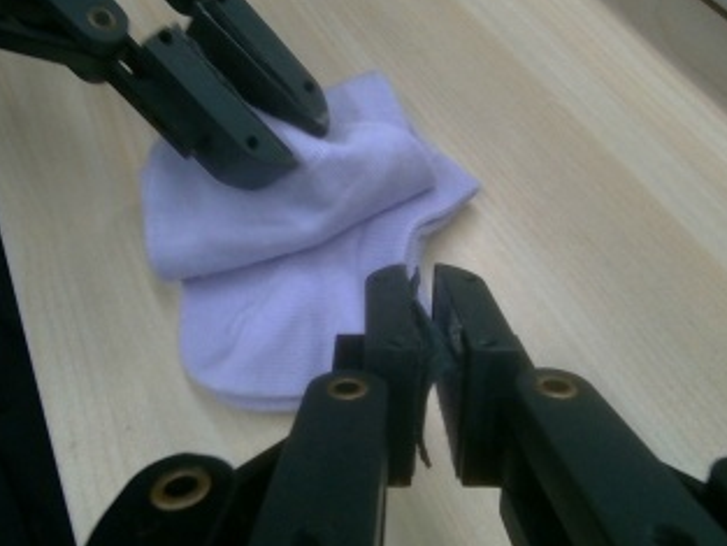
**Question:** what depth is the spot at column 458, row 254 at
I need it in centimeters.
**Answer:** 15.5 cm

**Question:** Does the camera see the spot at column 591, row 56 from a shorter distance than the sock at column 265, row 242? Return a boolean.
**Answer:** false

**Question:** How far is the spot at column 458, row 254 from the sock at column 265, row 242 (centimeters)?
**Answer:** 5.8 cm

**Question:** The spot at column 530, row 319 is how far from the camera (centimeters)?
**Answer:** 14.4 cm

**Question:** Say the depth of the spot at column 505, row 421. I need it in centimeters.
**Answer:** 6.7 cm

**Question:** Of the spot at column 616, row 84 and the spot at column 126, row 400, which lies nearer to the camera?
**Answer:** the spot at column 126, row 400

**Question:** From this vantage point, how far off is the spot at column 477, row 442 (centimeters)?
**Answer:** 7.0 cm

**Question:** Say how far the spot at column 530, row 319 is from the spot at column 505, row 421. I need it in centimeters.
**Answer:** 8.3 cm

